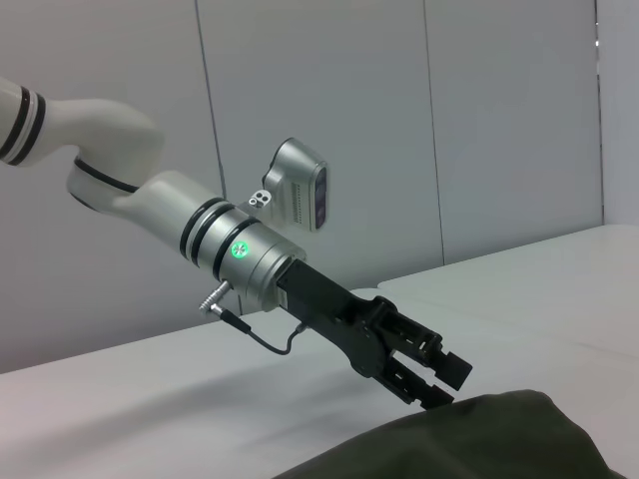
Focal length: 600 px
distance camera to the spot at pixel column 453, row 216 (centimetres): 109.3
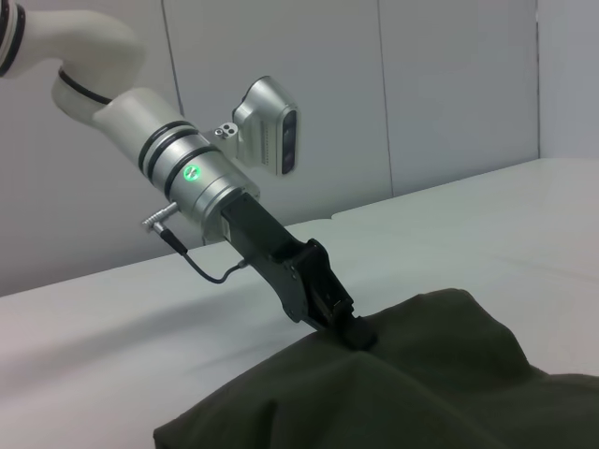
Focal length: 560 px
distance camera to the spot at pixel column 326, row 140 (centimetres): 101.4
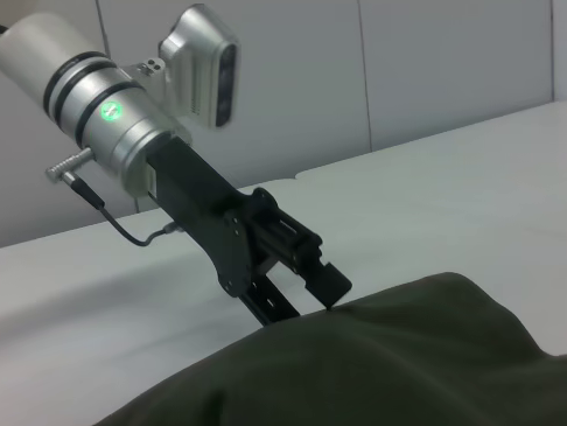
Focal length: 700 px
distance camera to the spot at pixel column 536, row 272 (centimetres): 54.0
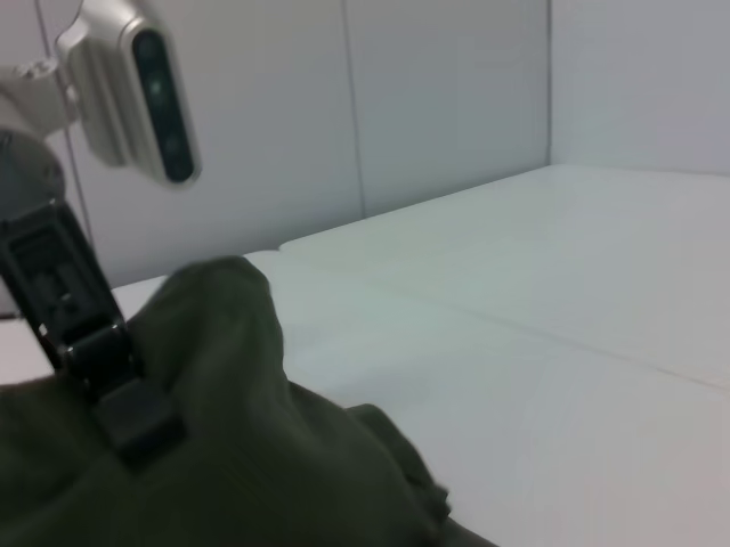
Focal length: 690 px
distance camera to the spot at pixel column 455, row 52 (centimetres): 106.2
